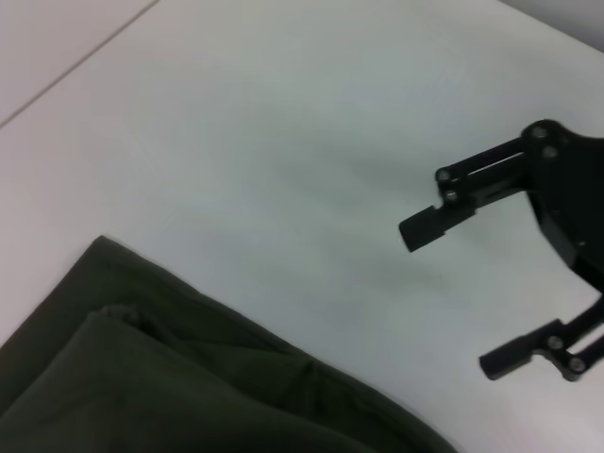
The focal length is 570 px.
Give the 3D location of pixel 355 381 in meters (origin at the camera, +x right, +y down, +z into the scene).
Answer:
(0.032, 0.082, 0.311)

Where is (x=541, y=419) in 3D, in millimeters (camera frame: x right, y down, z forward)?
(136, 105, 321)

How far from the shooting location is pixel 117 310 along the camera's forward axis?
1.009 ft

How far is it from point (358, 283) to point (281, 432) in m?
0.102

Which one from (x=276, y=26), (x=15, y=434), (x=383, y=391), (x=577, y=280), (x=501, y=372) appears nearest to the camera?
(x=501, y=372)

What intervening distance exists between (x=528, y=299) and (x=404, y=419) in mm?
118

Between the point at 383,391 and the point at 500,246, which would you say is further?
the point at 500,246

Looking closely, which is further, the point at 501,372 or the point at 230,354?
the point at 230,354

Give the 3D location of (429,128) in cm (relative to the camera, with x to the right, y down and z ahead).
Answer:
(9.8, -7.4, 42.1)

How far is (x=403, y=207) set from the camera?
0.381 meters

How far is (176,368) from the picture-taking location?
0.292 meters

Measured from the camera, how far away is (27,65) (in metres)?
0.389

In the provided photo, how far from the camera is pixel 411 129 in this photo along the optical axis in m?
0.418

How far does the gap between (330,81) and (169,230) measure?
0.569 ft

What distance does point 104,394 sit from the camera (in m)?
0.279

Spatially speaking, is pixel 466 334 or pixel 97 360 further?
pixel 466 334

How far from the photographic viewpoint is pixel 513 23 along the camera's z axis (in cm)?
50.1

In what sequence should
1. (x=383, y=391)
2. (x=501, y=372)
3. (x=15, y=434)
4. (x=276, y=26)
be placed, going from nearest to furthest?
1. (x=501, y=372)
2. (x=15, y=434)
3. (x=383, y=391)
4. (x=276, y=26)

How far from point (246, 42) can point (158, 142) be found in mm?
116

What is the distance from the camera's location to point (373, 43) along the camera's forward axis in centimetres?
45.8

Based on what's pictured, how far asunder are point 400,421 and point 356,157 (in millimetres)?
178

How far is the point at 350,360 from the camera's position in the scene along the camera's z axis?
0.320 m

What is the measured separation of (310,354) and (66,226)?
157 millimetres
